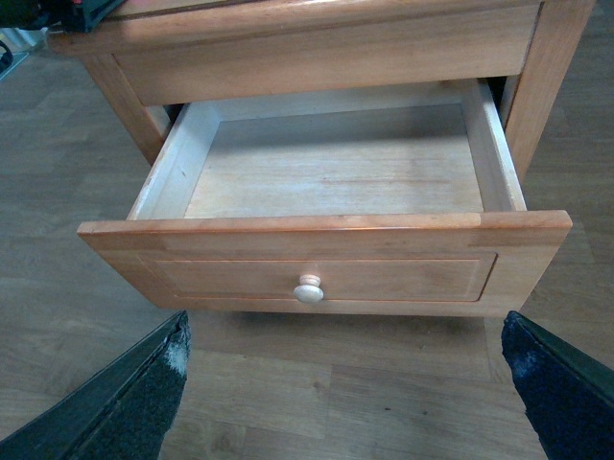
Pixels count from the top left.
Q: How far does the spot at (440, 369) lie from the point of view of this shot?
A: 58.1 centimeters
Q: Roughly how much farther back than the spot at (536, 128) is the spot at (35, 269)?
A: 47.9 centimeters
Q: Which has more distance from the camera: the spot at (272, 446) or the spot at (29, 300)?
A: The spot at (29, 300)
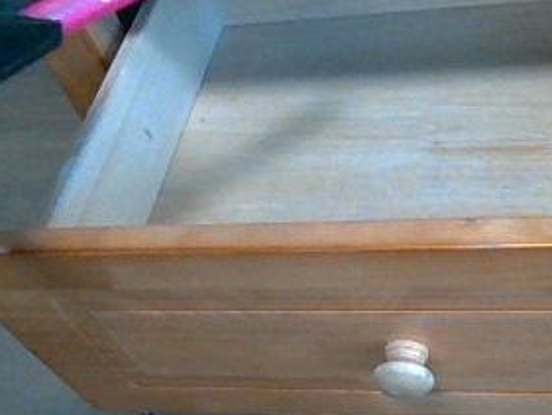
Q: How far does the spot at (242, 266) lie from the point of view of this shot?
A: 29.5 centimeters
Q: Roughly how much farther back than the spot at (472, 309) is the spot at (515, 26)?
A: 19.8 centimeters
Q: Which has more distance from the camera: the spot at (549, 213) or the spot at (156, 95)?
A: The spot at (156, 95)
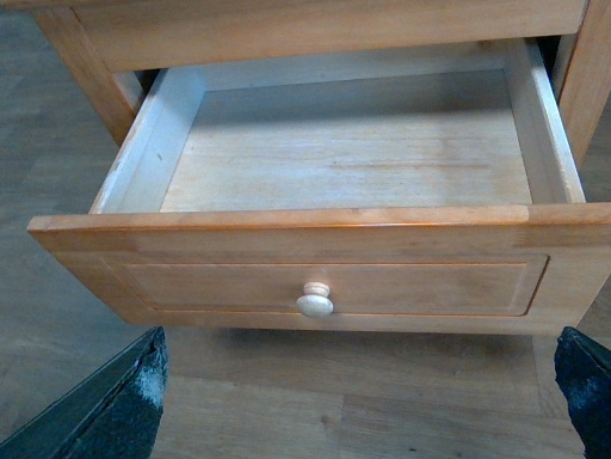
Q: How far does the spot at (544, 91) lie from the point of view of this shot?
A: 35.6 centimeters
Q: Roughly how much farther back than the spot at (424, 279) is the spot at (382, 427)?
A: 27.5 centimeters
Q: Which has more distance from the camera: the spot at (177, 118) or the spot at (522, 17)?
A: The spot at (177, 118)
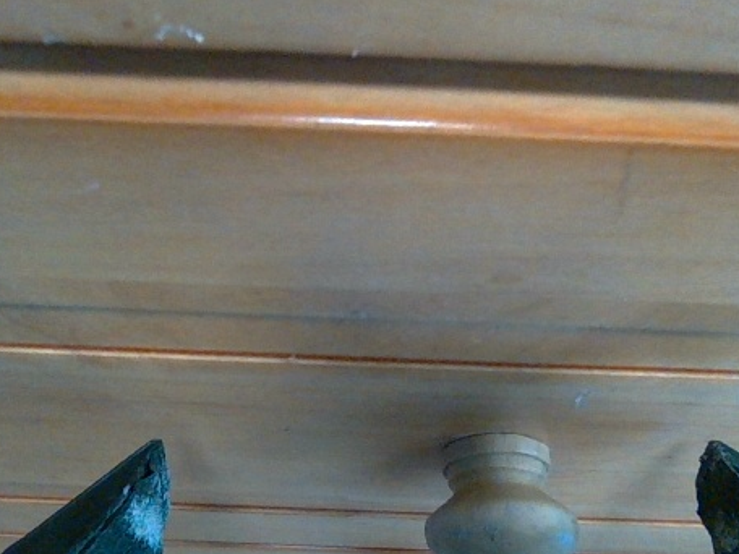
Q: How far does the spot at (725, 229) lie from the point of view of this shot?
A: 6.4 centimeters
